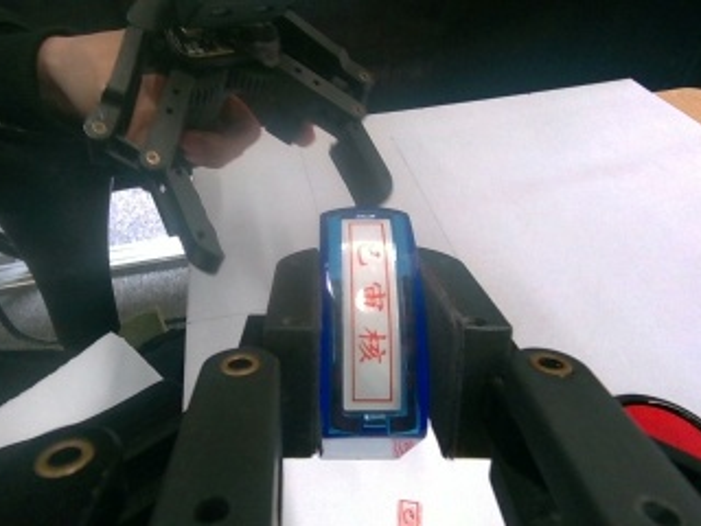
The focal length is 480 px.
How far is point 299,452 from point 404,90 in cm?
125.6

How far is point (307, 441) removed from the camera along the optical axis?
0.080m

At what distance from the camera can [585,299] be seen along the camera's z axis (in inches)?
12.97

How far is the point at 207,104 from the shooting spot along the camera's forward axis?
214 mm

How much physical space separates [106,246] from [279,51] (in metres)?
0.311

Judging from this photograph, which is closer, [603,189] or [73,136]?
[73,136]

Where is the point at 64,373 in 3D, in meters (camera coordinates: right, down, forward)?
(-0.191, 0.074, 0.306)

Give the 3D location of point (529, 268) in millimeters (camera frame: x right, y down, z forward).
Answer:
(128, 4, 351)

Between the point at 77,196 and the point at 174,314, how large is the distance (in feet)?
2.828

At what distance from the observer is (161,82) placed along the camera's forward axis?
0.206 metres

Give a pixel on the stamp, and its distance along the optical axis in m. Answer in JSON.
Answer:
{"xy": [375, 329], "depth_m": 0.090}

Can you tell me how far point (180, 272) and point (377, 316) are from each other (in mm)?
1291

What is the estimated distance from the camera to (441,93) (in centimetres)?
122.1

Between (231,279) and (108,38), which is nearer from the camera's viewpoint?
(108,38)

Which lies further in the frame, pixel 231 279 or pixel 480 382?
pixel 231 279

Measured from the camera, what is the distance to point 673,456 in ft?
0.218

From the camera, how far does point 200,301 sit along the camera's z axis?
333 mm

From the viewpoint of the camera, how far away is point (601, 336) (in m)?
0.308
